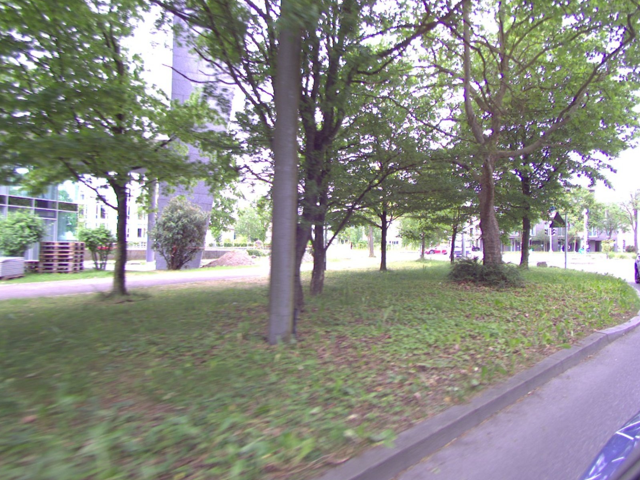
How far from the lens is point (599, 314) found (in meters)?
6.88

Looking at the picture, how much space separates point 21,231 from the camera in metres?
13.1

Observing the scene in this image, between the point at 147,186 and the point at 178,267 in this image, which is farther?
the point at 178,267

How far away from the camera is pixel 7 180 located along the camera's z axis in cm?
651

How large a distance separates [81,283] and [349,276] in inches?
349

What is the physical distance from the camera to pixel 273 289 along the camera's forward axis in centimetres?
498

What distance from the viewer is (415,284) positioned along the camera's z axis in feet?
39.3

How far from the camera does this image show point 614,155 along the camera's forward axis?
16.1 meters

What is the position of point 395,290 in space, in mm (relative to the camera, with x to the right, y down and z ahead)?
(1960, 1259, 10405)

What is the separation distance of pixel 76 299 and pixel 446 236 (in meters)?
20.9

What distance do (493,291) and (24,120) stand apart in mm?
10198

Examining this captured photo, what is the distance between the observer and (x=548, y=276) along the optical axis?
45.4 ft

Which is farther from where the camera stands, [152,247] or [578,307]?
[152,247]

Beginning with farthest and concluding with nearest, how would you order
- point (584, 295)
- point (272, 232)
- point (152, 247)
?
point (152, 247), point (584, 295), point (272, 232)

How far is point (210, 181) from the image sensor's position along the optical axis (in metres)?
10.0

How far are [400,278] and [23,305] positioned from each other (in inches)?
420

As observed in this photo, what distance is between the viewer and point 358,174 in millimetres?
17277

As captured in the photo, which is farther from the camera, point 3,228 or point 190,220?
point 190,220

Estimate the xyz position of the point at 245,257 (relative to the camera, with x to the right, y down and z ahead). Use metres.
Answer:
(-4.12, 0.92, 21.85)

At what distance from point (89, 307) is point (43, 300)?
2676 mm

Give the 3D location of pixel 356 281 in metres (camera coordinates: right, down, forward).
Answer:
(1.19, 1.29, 13.07)

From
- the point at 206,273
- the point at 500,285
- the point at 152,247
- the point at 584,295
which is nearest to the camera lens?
the point at 584,295

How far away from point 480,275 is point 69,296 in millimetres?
10898
